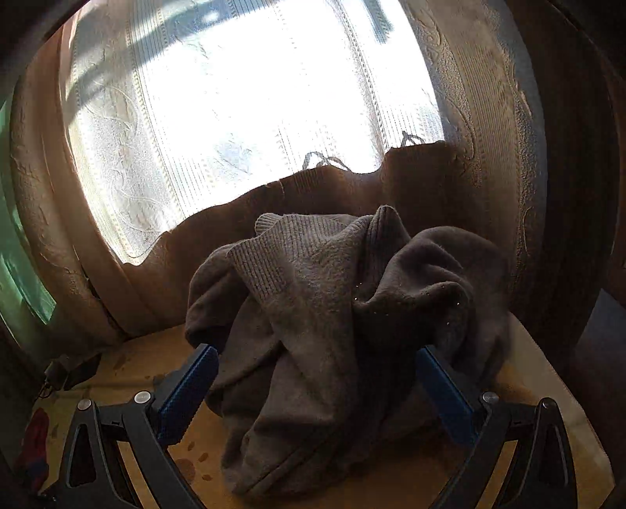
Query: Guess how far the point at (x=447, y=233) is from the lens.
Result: Approximately 212 millimeters.
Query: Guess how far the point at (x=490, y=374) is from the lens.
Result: Approximately 147 millimeters.
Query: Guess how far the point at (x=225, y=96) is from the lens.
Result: Approximately 238 millimeters.
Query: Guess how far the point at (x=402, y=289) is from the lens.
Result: Approximately 129 millimeters.
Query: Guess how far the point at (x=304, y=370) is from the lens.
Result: Approximately 142 millimeters.
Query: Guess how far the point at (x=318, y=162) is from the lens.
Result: Approximately 310 millimeters.
